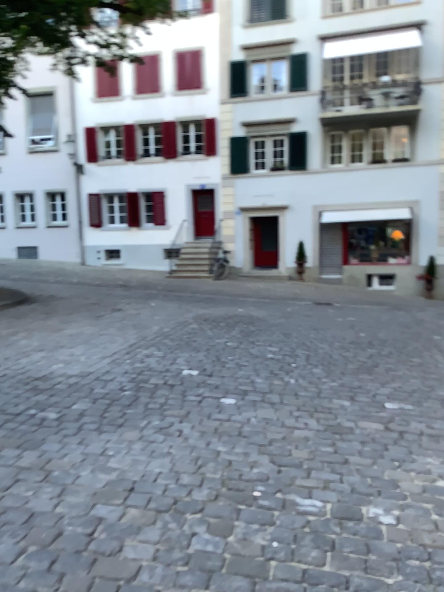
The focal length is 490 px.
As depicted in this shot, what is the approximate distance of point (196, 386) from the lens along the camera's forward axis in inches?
175

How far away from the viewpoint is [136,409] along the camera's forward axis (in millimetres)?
3781

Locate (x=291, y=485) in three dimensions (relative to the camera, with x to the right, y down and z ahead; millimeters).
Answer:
(379, 1058, 2643)

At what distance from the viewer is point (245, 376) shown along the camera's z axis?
477cm

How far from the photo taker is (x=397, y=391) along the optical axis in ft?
14.4

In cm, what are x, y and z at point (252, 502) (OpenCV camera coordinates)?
(16, 107, 247)

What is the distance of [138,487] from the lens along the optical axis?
2582 millimetres

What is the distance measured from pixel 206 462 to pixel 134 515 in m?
0.66

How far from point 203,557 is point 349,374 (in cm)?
317

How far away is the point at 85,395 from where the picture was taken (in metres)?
4.06

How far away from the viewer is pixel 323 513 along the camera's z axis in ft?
7.79

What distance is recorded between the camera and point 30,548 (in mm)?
2062

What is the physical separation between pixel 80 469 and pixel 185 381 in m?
1.87

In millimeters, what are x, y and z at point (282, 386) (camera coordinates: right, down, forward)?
(562, 889, 4504)

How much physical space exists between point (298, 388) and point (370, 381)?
29.8 inches

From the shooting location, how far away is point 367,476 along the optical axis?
2.76 meters

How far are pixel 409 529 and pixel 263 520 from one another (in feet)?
2.19
